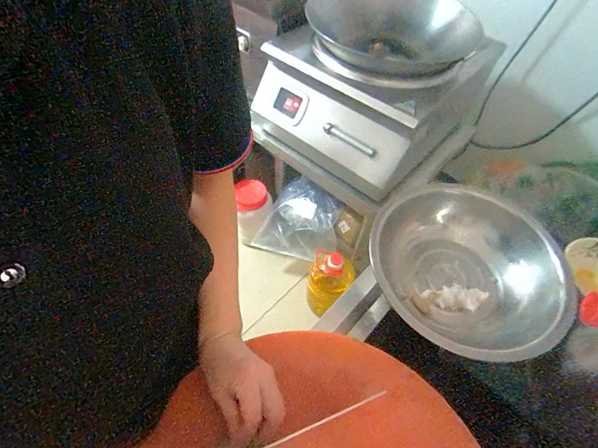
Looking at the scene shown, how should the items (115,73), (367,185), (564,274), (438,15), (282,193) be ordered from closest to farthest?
(115,73)
(564,274)
(367,185)
(438,15)
(282,193)

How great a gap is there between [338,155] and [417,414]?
0.723 metres

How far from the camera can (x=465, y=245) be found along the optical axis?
565 millimetres

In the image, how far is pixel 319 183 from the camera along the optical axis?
3.586 feet

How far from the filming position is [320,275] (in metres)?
1.135

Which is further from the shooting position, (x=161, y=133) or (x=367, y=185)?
(x=367, y=185)

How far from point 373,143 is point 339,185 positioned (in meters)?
0.183

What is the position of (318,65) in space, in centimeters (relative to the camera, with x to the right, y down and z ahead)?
(5.7, -47.1, 98.5)

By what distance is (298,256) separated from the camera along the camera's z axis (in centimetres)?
133.6

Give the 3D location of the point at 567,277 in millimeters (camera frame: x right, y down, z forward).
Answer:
(364, 73, 449)

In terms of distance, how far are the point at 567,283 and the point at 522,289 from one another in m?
0.054

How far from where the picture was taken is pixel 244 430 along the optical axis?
0.329 meters

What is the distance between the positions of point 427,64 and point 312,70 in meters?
0.392

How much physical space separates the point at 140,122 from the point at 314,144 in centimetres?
71.6

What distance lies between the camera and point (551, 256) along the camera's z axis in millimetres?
467

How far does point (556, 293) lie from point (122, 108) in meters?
0.582

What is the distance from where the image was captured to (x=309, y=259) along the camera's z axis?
131.5 cm

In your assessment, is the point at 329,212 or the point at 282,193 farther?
the point at 282,193

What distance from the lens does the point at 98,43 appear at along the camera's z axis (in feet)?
1.045

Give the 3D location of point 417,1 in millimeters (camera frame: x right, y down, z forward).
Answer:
(419, -786, 1166)

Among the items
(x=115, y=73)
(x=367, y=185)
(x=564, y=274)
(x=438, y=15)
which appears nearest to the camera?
(x=115, y=73)

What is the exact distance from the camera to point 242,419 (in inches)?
13.06

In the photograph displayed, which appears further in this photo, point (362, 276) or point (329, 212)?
point (329, 212)
